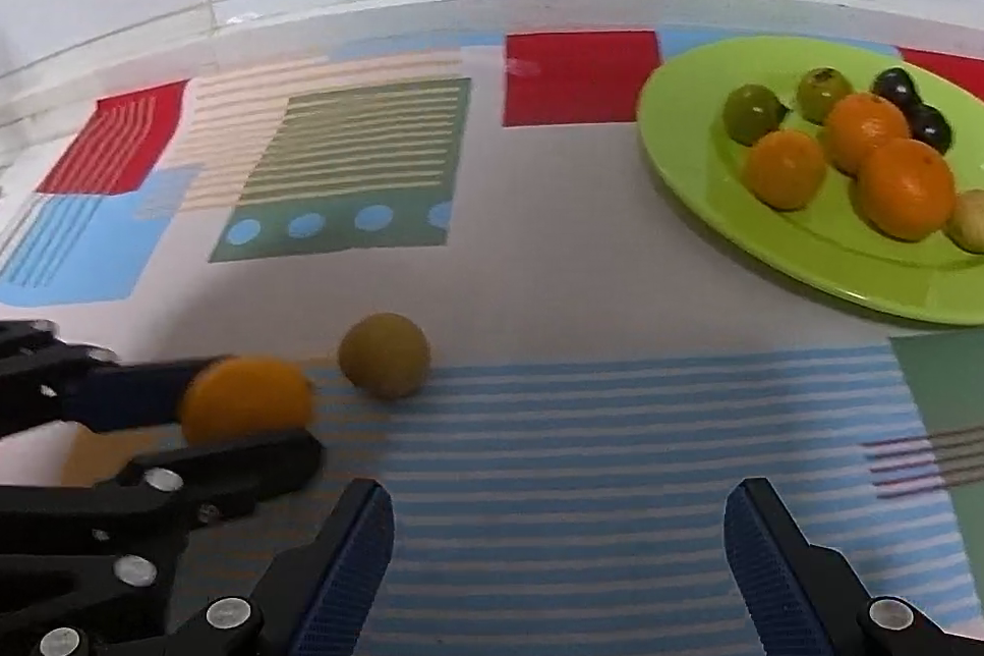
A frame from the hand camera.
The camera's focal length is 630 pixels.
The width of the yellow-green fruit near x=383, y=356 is 26 mm.
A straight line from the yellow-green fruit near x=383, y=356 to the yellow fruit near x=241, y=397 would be 43 mm long.
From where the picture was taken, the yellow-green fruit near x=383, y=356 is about 174 mm away.
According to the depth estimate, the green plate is 210 mm from the camera.
